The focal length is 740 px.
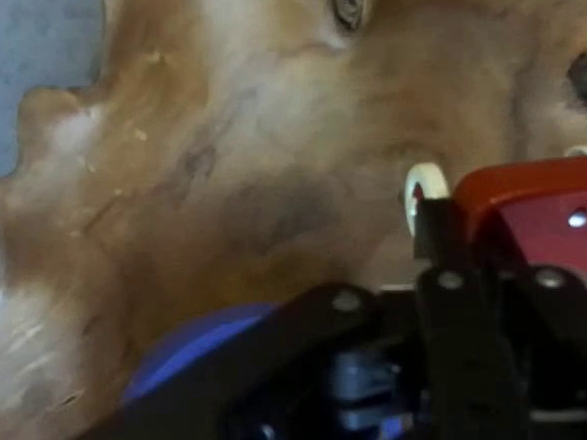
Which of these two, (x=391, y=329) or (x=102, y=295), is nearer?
(x=391, y=329)

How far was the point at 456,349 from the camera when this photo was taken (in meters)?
0.101

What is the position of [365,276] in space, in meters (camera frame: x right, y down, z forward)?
(0.026, 0.020, 0.268)

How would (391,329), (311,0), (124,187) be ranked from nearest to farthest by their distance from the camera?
(391,329) → (311,0) → (124,187)

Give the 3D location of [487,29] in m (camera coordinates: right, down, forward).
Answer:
(0.063, -0.061, 0.232)

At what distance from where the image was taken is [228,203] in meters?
0.242

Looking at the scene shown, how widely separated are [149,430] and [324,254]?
0.169 m

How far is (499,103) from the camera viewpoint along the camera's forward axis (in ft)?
0.805

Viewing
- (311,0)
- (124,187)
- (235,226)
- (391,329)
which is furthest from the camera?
(235,226)

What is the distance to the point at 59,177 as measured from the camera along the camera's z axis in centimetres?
20.2

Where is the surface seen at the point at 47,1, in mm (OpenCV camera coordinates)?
(-74, -66, 222)

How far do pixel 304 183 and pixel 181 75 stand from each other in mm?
60

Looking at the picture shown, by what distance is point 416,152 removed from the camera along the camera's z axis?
25.2cm

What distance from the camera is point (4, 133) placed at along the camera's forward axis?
234mm

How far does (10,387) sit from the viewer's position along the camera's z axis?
231 mm

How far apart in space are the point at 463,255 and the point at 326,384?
0.123ft

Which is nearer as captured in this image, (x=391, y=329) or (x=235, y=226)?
(x=391, y=329)

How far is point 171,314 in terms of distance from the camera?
10.00 inches

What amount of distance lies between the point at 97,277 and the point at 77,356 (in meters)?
0.030

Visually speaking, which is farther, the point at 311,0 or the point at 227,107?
the point at 227,107

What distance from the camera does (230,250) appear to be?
0.250 m
